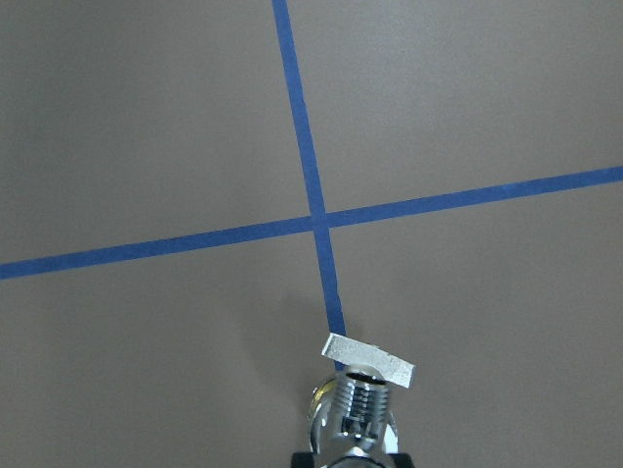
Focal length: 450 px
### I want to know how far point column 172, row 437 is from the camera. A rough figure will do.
28 cm

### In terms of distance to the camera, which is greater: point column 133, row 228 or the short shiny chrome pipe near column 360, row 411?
point column 133, row 228

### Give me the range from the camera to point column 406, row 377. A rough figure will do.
23 cm

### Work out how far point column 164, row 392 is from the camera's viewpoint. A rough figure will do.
28 cm

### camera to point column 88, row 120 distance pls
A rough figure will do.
30 cm

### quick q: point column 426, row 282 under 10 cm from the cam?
no

